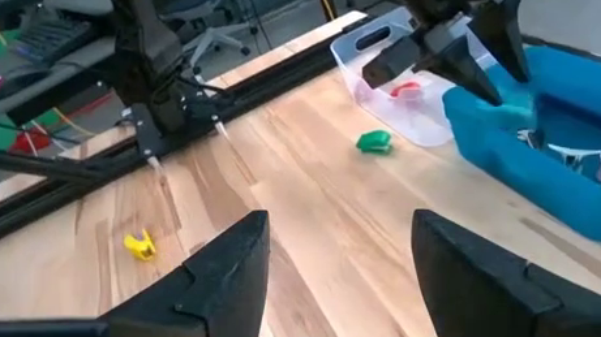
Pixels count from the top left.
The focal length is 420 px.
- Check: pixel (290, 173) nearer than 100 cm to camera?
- yep
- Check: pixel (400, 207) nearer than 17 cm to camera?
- nope
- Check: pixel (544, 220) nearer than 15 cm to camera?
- nope
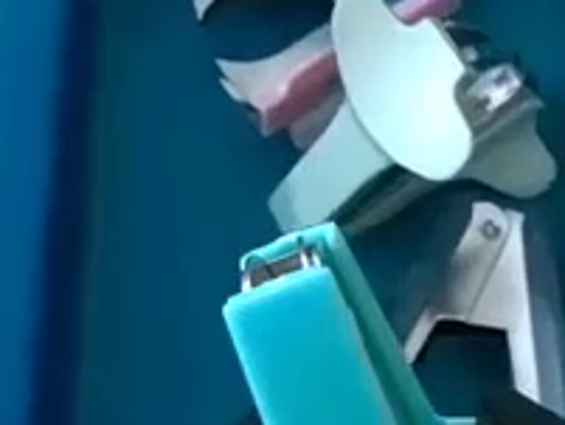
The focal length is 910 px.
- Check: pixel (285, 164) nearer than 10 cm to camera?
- nope
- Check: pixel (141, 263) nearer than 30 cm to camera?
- yep
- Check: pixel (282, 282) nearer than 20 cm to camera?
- yep
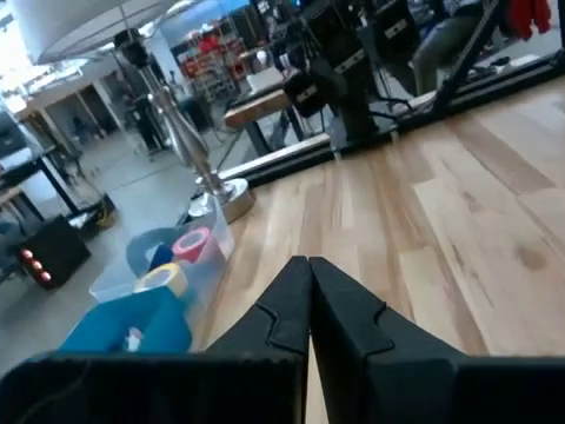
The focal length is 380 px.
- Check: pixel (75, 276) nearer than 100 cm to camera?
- nope
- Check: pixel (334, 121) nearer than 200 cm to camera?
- yep
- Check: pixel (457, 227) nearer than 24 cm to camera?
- nope
